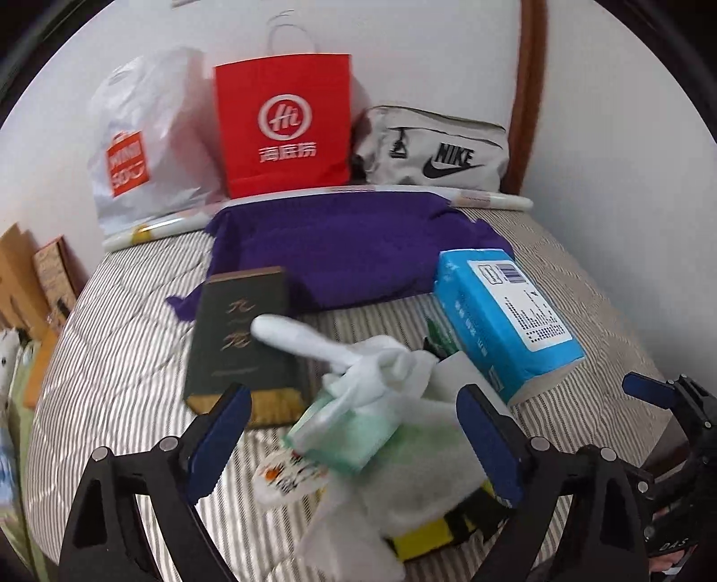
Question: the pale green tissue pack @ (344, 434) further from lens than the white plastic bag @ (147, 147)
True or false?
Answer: false

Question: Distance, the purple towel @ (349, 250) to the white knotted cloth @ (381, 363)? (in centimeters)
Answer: 22.3 cm or so.

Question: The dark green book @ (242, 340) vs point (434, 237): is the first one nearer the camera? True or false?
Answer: true

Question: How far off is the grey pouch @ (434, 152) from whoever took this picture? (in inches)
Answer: That's 17.3 in.

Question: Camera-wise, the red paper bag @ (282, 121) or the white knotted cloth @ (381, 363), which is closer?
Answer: I'd say the white knotted cloth.

